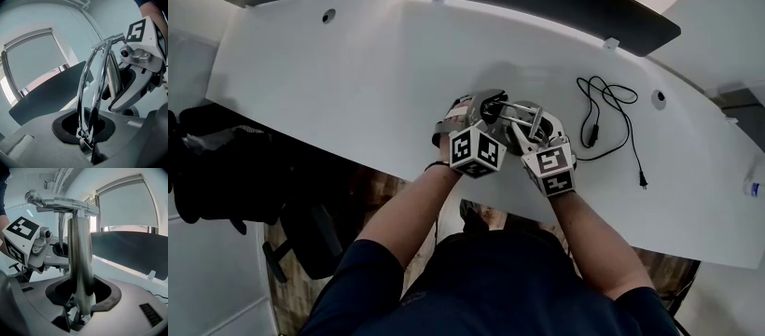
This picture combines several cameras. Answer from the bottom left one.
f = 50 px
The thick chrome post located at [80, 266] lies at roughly 2.6 inches from the camera.
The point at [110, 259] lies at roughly 15.0 inches from the camera.
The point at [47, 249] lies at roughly 4.0 inches from the camera.
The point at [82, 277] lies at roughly 2.6 inches from the camera.
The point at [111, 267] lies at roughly 13.5 inches from the camera.
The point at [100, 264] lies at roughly 15.9 inches from the camera.
